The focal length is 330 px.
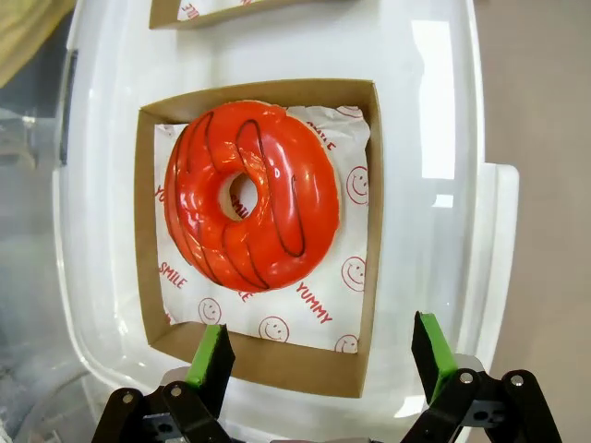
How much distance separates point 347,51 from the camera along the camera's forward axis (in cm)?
15.4

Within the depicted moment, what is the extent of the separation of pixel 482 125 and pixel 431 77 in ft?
0.124

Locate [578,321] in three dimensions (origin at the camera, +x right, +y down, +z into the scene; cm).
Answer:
(15.7, 4.7, 13.9)

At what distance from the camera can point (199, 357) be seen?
0.387 feet

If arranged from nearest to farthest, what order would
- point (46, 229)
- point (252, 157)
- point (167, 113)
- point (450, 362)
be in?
point (450, 362)
point (252, 157)
point (167, 113)
point (46, 229)

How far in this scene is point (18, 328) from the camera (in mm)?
271

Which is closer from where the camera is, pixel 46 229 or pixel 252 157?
pixel 252 157

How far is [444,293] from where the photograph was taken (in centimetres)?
15.8

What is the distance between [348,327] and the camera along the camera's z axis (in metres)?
0.175

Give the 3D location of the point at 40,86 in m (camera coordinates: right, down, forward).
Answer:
(-0.213, -0.124, 0.190)

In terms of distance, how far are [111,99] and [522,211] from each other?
283 millimetres

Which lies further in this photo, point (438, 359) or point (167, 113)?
point (167, 113)

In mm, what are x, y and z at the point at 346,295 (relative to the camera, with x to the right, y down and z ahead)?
(23, 30, 173)

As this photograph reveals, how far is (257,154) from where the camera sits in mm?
135

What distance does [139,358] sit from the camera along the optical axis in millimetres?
237

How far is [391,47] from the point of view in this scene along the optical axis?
0.482 feet

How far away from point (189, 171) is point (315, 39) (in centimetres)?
9.8

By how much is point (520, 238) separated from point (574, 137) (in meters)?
0.064

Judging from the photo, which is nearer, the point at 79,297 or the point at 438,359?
the point at 438,359

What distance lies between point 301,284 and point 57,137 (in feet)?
0.728

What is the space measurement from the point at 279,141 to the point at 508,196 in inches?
3.88

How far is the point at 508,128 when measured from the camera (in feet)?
0.461

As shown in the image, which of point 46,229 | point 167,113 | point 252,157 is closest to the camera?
point 252,157
